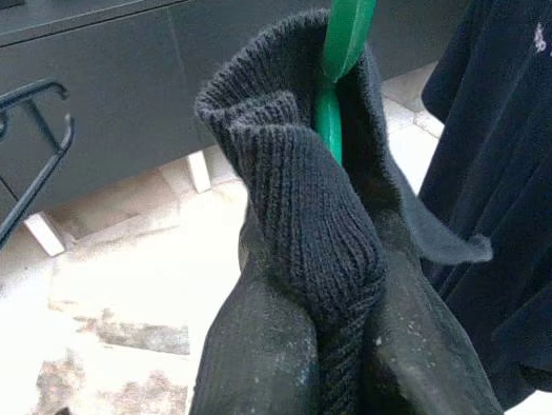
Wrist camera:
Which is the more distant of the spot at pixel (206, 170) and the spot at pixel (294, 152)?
the spot at pixel (206, 170)
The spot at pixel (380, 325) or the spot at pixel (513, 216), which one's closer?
the spot at pixel (380, 325)
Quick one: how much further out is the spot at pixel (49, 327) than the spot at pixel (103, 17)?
16.9 cm
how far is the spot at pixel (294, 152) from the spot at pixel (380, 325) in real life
2.7 cm
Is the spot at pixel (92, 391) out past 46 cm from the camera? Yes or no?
yes
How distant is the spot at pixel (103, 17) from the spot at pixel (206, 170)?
42.8 cm
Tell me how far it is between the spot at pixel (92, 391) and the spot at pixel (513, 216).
75.7 cm
